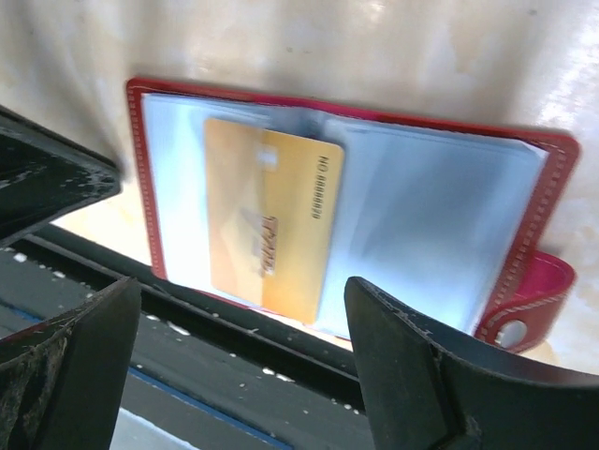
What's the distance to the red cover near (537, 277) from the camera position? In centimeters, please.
13.5

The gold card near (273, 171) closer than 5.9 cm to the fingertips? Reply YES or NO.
YES.

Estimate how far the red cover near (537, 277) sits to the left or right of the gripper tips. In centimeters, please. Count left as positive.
-10.0

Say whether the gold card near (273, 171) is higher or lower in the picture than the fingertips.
Higher.

